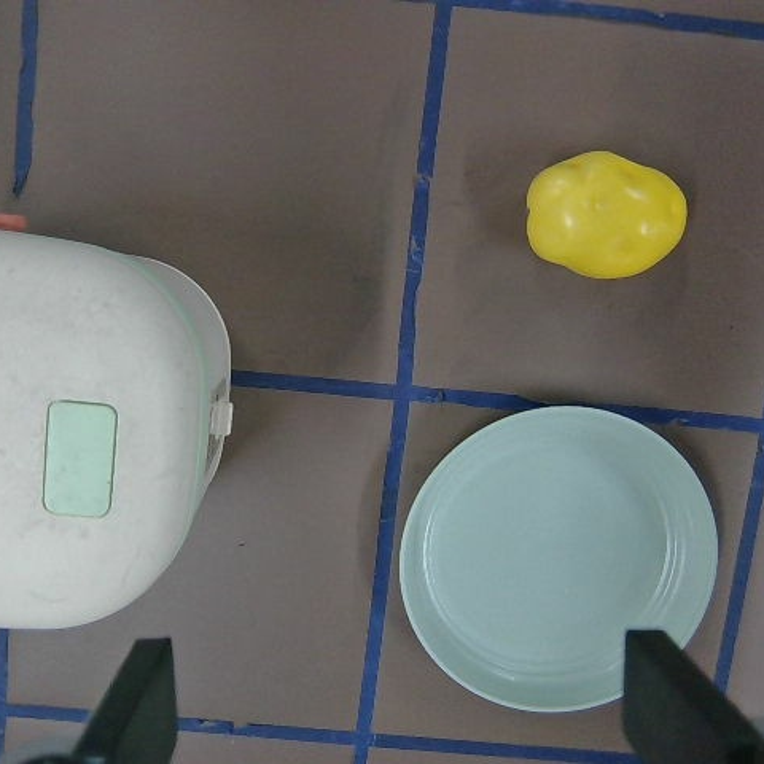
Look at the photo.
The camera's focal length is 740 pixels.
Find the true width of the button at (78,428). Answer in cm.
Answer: 2.5
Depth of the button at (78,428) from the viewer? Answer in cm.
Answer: 27.9
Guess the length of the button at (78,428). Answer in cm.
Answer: 4.4
